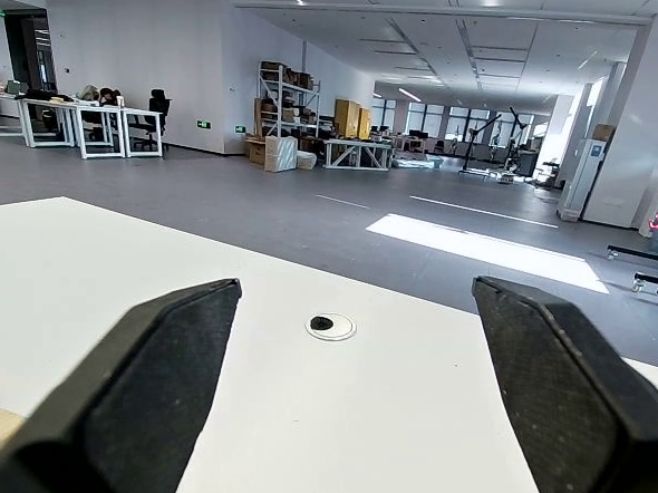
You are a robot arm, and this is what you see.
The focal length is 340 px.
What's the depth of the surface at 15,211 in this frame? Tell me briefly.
Roughly 62.9 cm.
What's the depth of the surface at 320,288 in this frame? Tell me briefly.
Roughly 45.5 cm.
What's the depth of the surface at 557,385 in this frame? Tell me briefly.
Roughly 5.9 cm.
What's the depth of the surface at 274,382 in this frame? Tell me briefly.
Roughly 29.0 cm.
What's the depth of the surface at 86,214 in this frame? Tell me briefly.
Roughly 65.1 cm.
